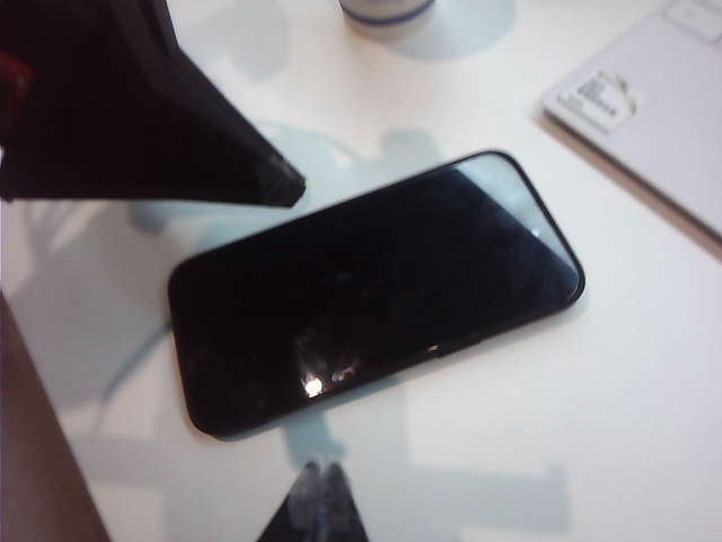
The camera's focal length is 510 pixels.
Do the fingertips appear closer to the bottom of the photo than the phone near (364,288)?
yes
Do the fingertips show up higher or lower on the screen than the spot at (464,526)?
higher
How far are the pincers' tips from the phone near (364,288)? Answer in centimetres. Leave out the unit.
11.9
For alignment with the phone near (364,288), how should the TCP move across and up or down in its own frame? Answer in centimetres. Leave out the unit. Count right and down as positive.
(0.5, 3.5)
